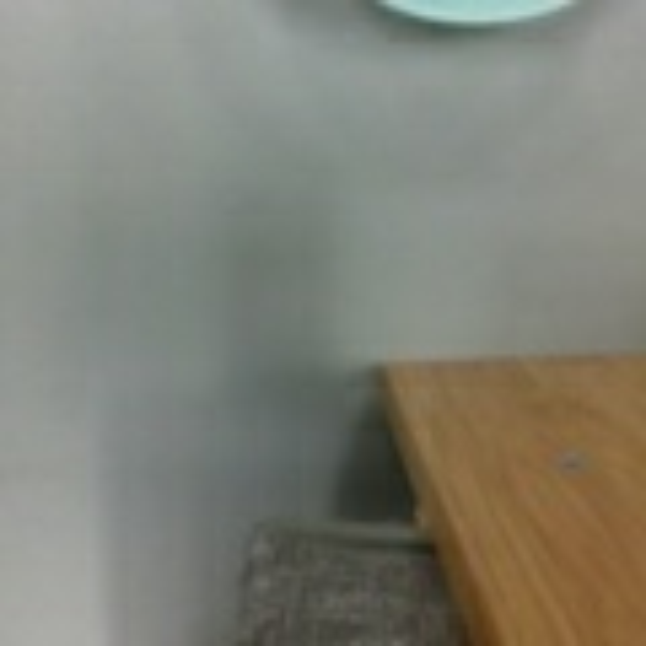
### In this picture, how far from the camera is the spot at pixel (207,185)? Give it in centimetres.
I'd estimate 26 centimetres.

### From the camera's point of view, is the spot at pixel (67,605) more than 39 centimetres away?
no

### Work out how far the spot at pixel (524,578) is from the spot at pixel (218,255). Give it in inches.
They're about 6 inches apart.

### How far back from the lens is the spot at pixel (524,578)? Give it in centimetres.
Around 16 centimetres.

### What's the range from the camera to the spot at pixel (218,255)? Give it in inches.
The depth is 11 inches.

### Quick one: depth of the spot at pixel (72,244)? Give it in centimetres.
Estimated at 26 centimetres.

